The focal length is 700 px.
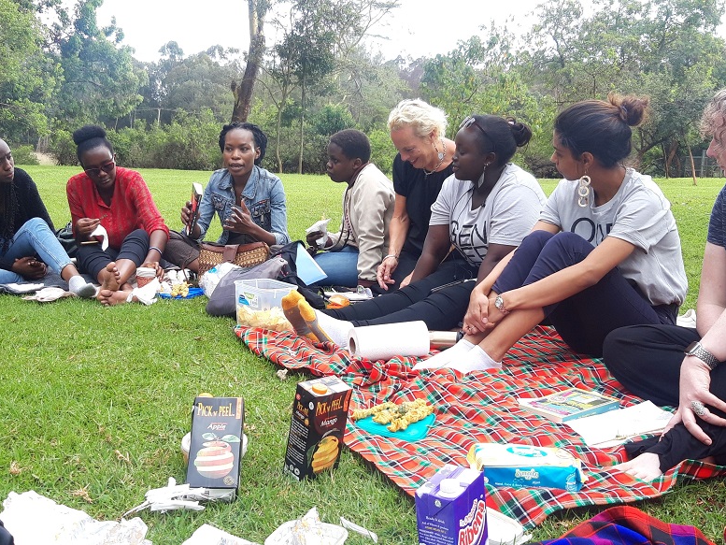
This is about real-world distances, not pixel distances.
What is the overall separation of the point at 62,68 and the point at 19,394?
31372 millimetres

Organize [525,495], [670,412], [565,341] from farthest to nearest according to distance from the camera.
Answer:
1. [565,341]
2. [670,412]
3. [525,495]

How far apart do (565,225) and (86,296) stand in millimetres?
3079

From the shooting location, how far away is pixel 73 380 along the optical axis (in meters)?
2.98

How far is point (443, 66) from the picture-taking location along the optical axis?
29.4 m

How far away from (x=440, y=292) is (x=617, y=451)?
1.58 metres

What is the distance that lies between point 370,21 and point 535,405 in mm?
23310

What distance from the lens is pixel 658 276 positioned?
321 cm

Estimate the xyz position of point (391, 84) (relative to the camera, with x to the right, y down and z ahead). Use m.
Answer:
(1.51, -10.39, 38.90)

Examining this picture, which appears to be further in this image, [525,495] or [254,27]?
[254,27]

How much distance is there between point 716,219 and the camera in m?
2.84

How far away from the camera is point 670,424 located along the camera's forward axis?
235cm

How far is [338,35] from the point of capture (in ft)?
73.4

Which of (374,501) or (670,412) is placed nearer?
(374,501)

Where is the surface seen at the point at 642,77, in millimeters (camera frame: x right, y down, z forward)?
(10567, -7419, 27344)

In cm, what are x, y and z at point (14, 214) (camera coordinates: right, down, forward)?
(-260, -43, 506)

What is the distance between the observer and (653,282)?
10.5 ft

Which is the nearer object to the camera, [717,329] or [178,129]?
[717,329]

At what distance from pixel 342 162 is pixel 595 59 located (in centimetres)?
2511

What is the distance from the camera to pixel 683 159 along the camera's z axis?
98.7 ft

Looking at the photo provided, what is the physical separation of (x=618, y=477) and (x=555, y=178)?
83.9 feet

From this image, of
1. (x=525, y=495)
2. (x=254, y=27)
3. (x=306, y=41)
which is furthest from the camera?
(x=306, y=41)

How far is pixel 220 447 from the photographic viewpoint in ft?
6.78
